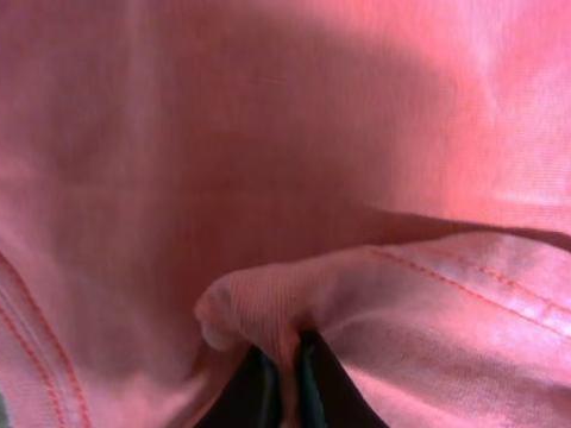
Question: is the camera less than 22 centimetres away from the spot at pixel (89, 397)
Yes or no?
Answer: Yes.

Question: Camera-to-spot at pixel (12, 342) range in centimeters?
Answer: Roughly 10.0 centimetres.

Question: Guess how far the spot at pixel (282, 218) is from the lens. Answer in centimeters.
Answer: About 9.5 centimetres.

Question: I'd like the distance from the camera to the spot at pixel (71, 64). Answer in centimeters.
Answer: 8.9 centimetres or so.

